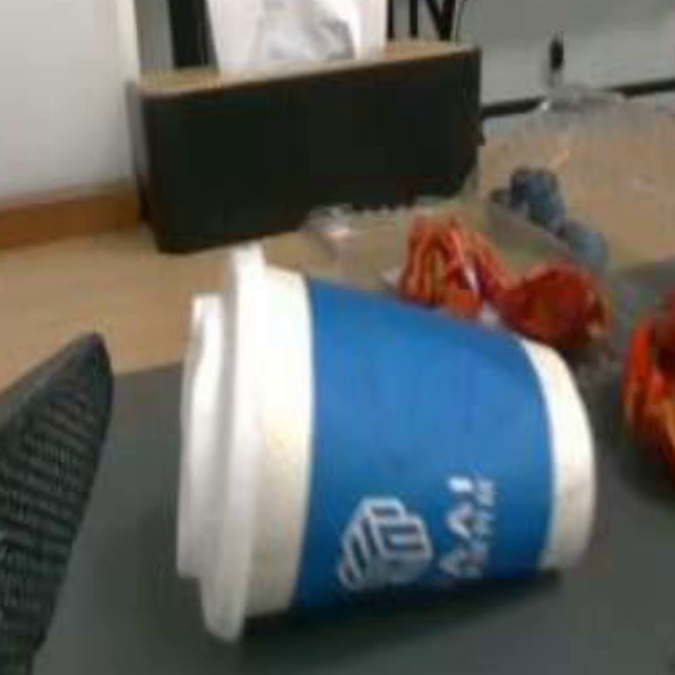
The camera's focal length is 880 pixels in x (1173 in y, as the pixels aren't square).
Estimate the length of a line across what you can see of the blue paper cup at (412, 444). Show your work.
Physical span ≈ 12.8 cm
Edge pixels: (184, 444), (593, 444)
Span in the image = 593 − 184 = 409 px
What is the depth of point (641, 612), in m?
0.28
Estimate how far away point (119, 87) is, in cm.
59.5
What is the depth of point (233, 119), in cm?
54.4
